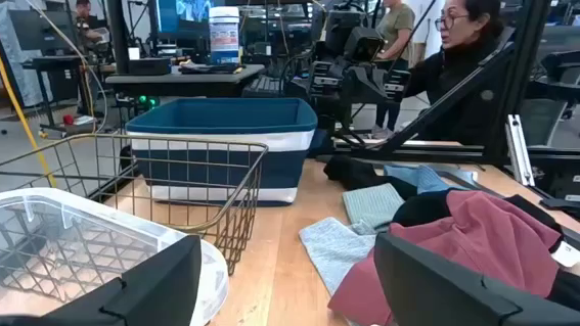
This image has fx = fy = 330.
Q: From this vantage point, how far off is the maroon cloth at (490, 238) in inches? Leave out the unit.
A: 10.6
Q: In this picture, the maroon cloth at (490, 238) is left of the gripper or right?
A: right
Q: Should the jaws be shifted right to match up with the grey cloth at (338, 246)?
A: yes
Q: Quick check: fingertips to the grey cloth at (338, 246), along the approach axis, how far in inches? Leave out the unit.
A: 10.1
